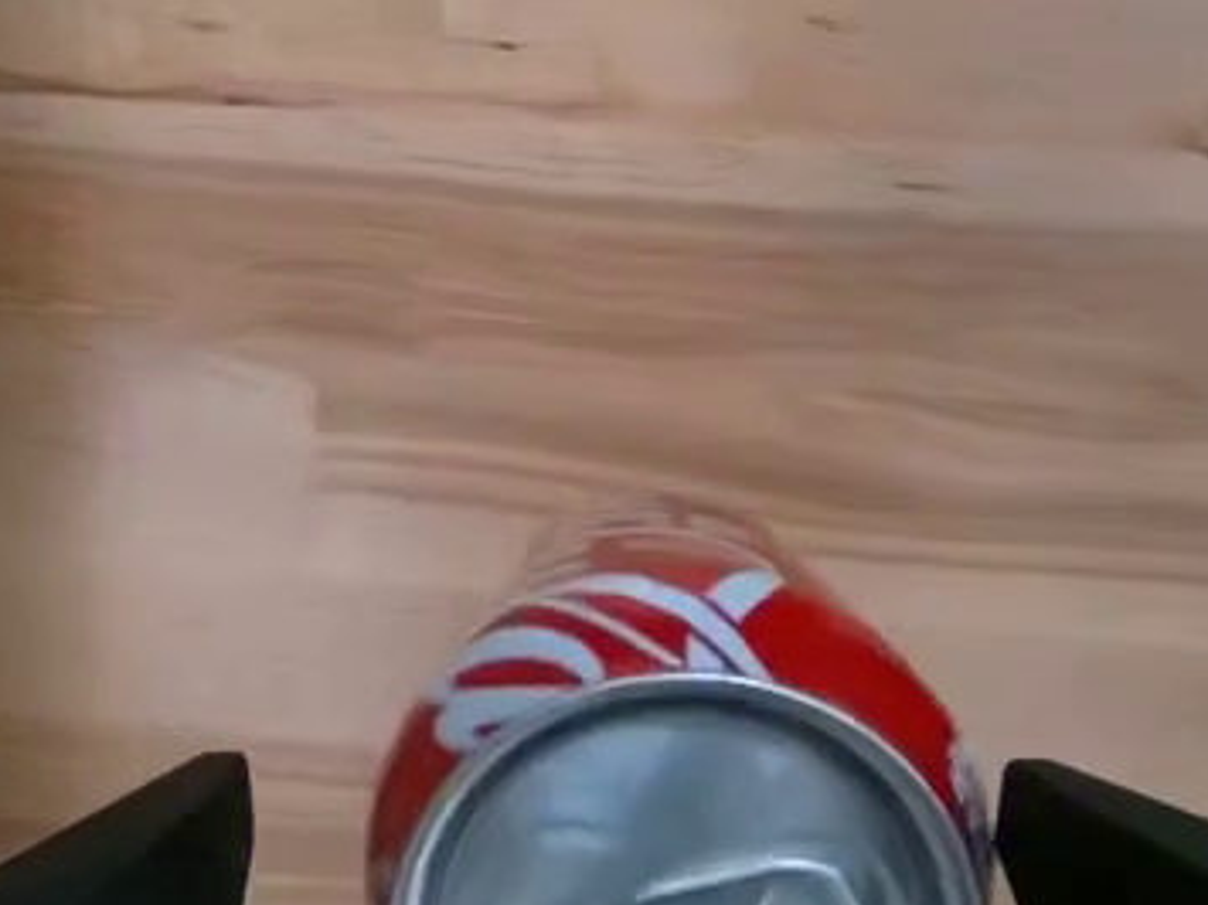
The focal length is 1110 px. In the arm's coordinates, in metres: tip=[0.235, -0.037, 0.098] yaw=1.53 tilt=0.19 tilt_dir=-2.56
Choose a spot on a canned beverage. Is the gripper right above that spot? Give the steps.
Canned beverage: at (682, 814)
Where the gripper would land: (653, 796)
Offset right in the picture ≈ 0.003 m
Offset up in the picture ≈ 0.002 m
Picture right, in the arm's axes = (cos(yaw), sin(yaw)) = (cos(1.53), sin(1.53)) = (0.041, 0.999)
Picture up, in the arm's axes = (-sin(yaw), cos(yaw)) = (-0.999, 0.041)
Move = offset right × picture right + offset up × picture up = 0.003 × (0.041, 0.999) + 0.002 × (-0.999, 0.041) = (-0.002, 0.003) m
Goal = tip + move = (0.235, -0.037) + (-0.002, 0.003) = (0.233, -0.034) m
Length of the move = √((-0.002)² + 0.003²) = 0.004 m
Lined up (within 0.02 m)? 0.004 < 0.02, so yes
